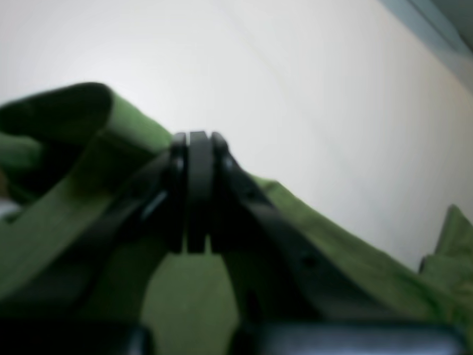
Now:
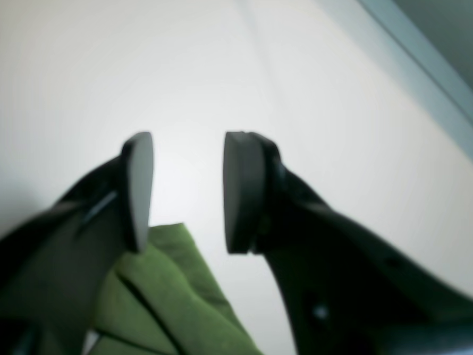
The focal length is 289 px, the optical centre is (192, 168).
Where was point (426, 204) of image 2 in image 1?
[345, 41]
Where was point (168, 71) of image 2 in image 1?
out of view
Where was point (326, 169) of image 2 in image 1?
[237, 0]
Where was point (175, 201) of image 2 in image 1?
[62, 16]
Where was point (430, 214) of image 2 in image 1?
[349, 50]
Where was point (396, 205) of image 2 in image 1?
[314, 40]
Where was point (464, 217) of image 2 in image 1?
[382, 56]
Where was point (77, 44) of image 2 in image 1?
out of view
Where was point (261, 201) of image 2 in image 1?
on the gripper
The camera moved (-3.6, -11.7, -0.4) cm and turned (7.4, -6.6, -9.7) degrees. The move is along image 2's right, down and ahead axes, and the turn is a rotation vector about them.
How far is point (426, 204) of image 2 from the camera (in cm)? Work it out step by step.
Match in image 1: (345, 41)
Lens distortion: small
Corrected for the turn = (345, 41) rotated by (-7.4, 6.6, 9.7) degrees = (400, 106)
Disparity in y = 106 - 204 = -98 px
Pixels from centre = 106 - 168 = -62 px
Depth = (focal length × move down - pixels from centre × move ahead) / disparity = (289 × (-11.7) - (-62) × (-0.4)) / (-98) = (-3381.3 - 24.8) / (-98) = -3406.1 / (-98) = 34.8 cm
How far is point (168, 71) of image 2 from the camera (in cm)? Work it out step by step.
Match in image 1: out of view, so can't triangulate
Estimated depth ≈ 25.5 cm
